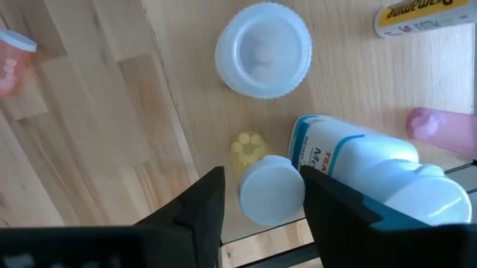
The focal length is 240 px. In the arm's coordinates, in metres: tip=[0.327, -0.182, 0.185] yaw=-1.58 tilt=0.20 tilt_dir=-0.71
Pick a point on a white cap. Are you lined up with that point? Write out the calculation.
White cap: at (272, 188)
Going straight down, the gripper lands at: (266, 175)
Error right in the picture ≈ -0.002 m
Error up in the picture ≈ 0.003 m
Picture right, in the arm's axes = (cos(yaw), sin(yaw)) = (cos(-1.58), sin(-1.58)) = (-0.009, -1.000)
Picture up, in the arm's axes = (-sin(yaw), cos(yaw)) = (1.000, -0.009)
Move = error right * picture right + error up * picture up = -0.002 * (-0.009, -1.000) + 0.003 * (1.000, -0.009) = (0.003, 0.002) m
Target = tip + move = (0.327, -0.182) + (0.003, 0.002) = (0.330, -0.180) m
Distance to move = sqrt(0.003^2 + 0.002^2) = 0.004 m
Lined up (within 0.02 m)? 0.004 < 0.02, so yes
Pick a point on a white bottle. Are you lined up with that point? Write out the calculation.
White bottle: at (365, 158)
Going straight down, the gripper lands at: (266, 175)
Error right in the picture ≈ 0.033 m
Error up in the picture ≈ 0.013 m
Picture right, in the arm's axes = (cos(yaw), sin(yaw)) = (cos(-1.58), sin(-1.58)) = (-0.009, -1.000)
Picture up, in the arm's axes = (-sin(yaw), cos(yaw)) = (1.000, -0.009)
Move = error right * picture right + error up * picture up = 0.033 * (-0.009, -1.000) + 0.013 * (1.000, -0.009) = (0.013, -0.033) m
Target = tip + move = (0.327, -0.182) + (0.013, -0.033) = (0.340, -0.215) m
Distance to move = sqrt(0.013^2 + (-0.033)^2) = 0.035 m
Lined up (within 0.02 m)? 0.035 >= 0.02, so no
